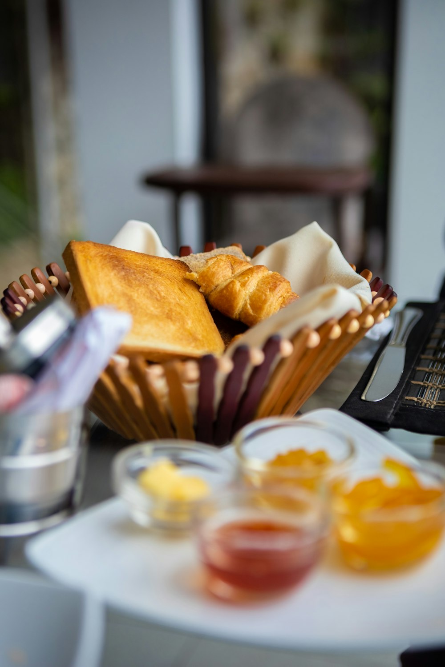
Operator: Ranking the slice of toast and the small glass bowl at (260, 540) by distance from the camera, which comes out farther?
Robot: slice of toast
Operator: What's nearer the camera in this picture, the butter in glass bowl at (168, 481) or the croissant?
Robot: butter in glass bowl
Operator: What's the straight distance from the white cloth napkin at (293, 264) over to the metal butter knife at (391, 357)? (Unit: cm)
Robot: 12.0
